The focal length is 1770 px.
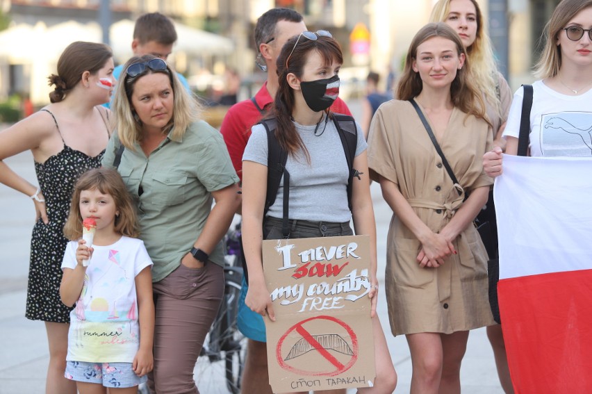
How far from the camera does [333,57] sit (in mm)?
7270

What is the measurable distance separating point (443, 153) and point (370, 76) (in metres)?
23.5

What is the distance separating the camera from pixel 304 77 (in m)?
7.22

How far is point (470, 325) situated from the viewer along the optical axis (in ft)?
26.3

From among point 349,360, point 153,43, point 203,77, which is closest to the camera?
point 349,360

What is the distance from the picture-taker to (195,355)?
7.80 metres

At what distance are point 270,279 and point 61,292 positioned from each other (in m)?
1.17

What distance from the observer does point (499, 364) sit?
30.2 feet

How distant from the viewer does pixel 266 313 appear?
7.04 metres

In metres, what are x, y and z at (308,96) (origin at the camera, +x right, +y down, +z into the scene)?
(0.05, -0.41, 7.23)

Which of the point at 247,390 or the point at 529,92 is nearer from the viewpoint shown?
the point at 529,92

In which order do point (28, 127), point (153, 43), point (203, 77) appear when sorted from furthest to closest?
point (203, 77)
point (153, 43)
point (28, 127)

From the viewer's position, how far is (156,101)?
779cm

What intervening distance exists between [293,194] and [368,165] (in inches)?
33.4

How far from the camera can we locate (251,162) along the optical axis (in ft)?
23.7

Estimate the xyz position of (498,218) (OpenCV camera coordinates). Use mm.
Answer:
(860, 91, 7516)

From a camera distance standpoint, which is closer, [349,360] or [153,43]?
[349,360]

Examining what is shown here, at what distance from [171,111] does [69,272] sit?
2.84ft

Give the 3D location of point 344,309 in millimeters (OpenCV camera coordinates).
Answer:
(192, 449, 7055)

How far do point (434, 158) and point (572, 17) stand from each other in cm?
102

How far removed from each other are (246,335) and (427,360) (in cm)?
109

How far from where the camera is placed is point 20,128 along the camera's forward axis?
8.84 meters

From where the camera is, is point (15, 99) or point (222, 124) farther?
point (15, 99)
